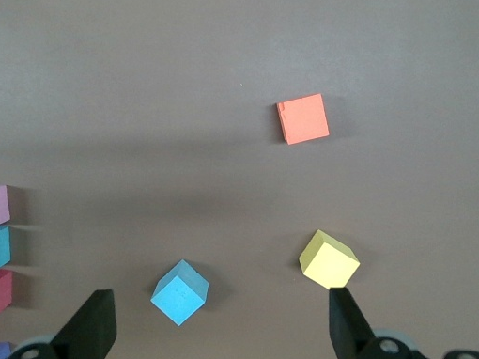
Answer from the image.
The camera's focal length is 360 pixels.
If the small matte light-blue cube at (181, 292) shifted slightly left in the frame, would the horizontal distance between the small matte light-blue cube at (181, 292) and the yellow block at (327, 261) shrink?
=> No
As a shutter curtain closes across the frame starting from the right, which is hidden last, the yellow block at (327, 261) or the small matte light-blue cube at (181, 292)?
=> The small matte light-blue cube
